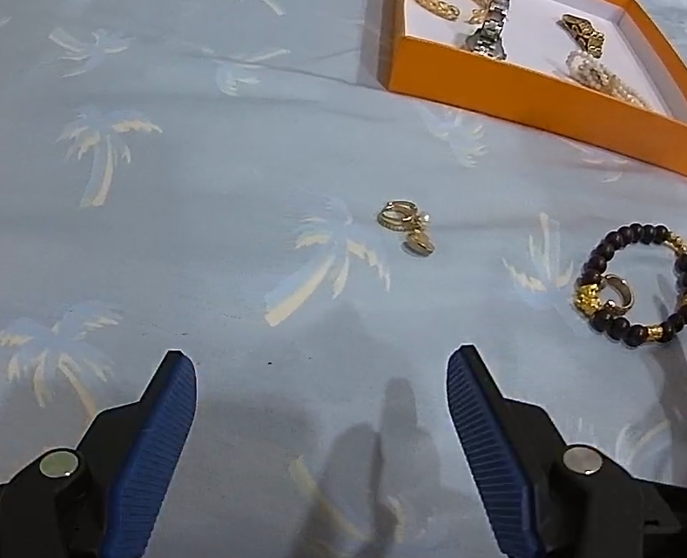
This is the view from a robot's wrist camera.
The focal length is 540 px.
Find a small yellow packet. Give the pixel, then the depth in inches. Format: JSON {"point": null, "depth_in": null}
Can you estimate how far the surface at <169, 216> is from the gold earring seen at <405, 225>? (Unit: inches) Format: JSON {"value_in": 3.3}
From where the camera is, is the surface at <276, 70> the more distant one compared to the surface at <554, 409>? Format: JSON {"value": true}
